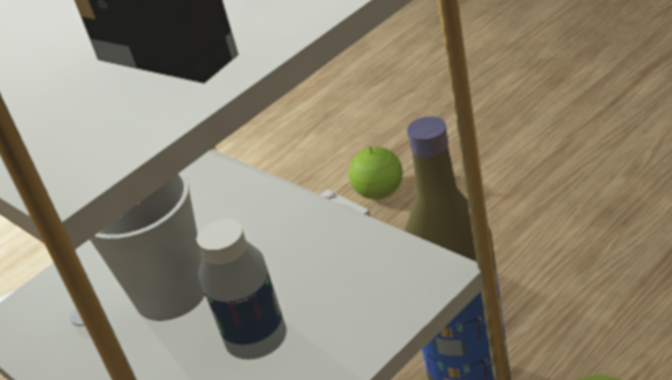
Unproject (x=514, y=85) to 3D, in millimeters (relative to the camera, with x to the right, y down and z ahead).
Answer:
(235, -139, 1329)

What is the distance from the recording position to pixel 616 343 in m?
0.952

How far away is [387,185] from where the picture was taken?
1.161 metres

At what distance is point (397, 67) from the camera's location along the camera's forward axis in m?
1.424

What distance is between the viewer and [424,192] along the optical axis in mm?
787

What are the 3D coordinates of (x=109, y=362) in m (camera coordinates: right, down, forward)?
(-0.107, 0.082, 0.460)

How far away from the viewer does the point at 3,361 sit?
0.713 meters

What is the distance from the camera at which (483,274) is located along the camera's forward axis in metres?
0.694

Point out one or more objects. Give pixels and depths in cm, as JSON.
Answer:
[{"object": "bottle", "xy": [239, 292], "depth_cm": 62.9}, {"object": "cup", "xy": [157, 252], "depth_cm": 66.6}]

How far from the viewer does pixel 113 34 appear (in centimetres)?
50.6

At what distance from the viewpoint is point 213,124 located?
0.467 meters
